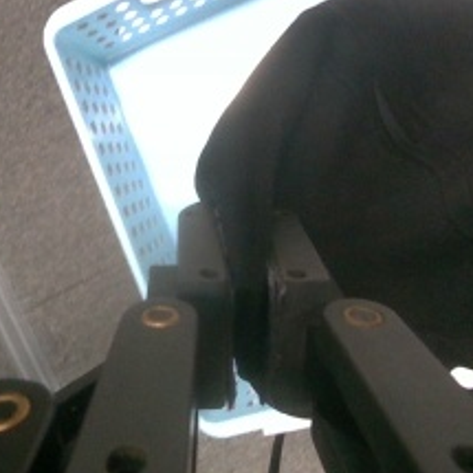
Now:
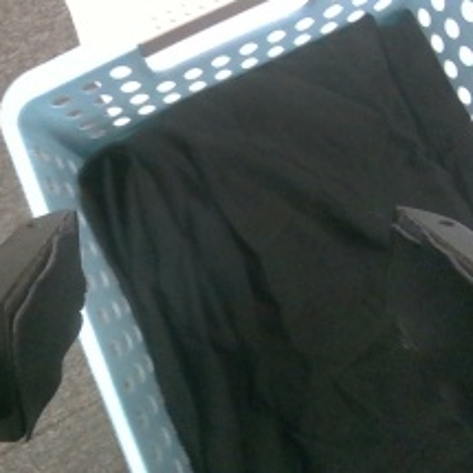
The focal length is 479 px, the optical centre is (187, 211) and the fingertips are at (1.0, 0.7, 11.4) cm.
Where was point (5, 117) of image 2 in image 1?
[46, 38]
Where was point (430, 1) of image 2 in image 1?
out of view
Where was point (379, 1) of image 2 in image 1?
out of view
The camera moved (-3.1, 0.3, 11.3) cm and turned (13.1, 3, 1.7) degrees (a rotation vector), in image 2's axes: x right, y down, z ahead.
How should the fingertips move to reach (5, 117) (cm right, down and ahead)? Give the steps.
Match in image 1: (46, 38)
Lens distortion: small
Corrected for the turn = (46, 38) rotated by (-13.1, -3, -1.7) degrees = (23, 157)
Parallax in y = 157 - 117 = 40 px
Pixels from centre = 157 - 211 = -54 px
Depth = (focal length * move down - pixels from centre * move ahead) / parallax = (479 * 0.3 - (-54) * 11.3) / 40 = (143.7 - (-610.2)) / 40 = 753.9 / 40 = 18.8 cm
Right of the camera = (x - centre x) * depth / focal length = (5 - 187) * 18.8 / 479 = -7.1 cm
Down from the camera = (y - centre y) * depth / focal length = (117 - 211) * 18.8 / 479 = -3.7 cm
Offset = (right, down, depth) - fingertips = (-7.1, -3.7, 18.8) - (1.0, 0.7, 11.4) = (-8.1, -4.4, 7.4) cm
Between the fingers? no
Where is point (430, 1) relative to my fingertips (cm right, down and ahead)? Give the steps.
Match in image 1: out of view, so can't triangulate
Depth: about 22.8 cm
Right of the camera: about 11.7 cm
Down from the camera: about -10.1 cm
Offset = (right, down, depth) - fingertips = (11.7, -10.1, 22.8) - (1.0, 0.7, 11.4) = (10.7, -10.8, 11.4) cm
Between the fingers? no
